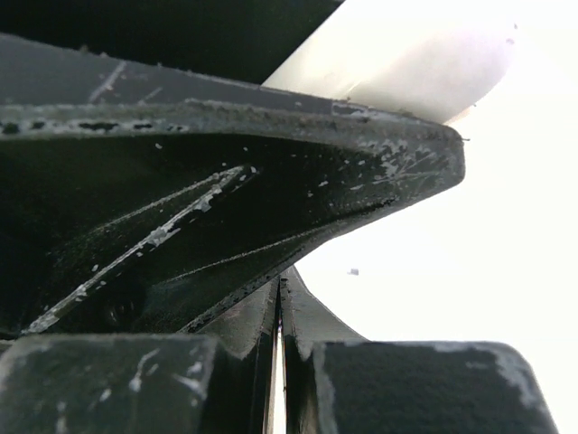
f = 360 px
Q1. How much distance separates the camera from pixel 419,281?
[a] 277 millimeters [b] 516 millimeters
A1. [a]

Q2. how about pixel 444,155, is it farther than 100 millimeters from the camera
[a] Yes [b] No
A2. [b]

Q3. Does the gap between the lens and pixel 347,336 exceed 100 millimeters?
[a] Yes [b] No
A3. [b]

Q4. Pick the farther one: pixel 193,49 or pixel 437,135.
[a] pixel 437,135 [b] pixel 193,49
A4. [b]

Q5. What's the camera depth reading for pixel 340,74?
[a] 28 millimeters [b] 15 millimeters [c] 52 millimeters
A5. [c]

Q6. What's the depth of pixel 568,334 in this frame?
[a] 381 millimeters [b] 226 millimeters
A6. [b]

